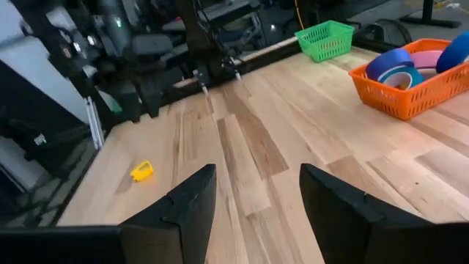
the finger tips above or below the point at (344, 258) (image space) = above
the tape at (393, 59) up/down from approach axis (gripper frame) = up by 34 millimeters
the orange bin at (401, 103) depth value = 321 millimeters
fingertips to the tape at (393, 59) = 341 millimeters
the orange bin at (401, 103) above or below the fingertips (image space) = above
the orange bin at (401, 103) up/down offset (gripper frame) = down by 20 millimeters
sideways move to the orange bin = right by 210 millimeters
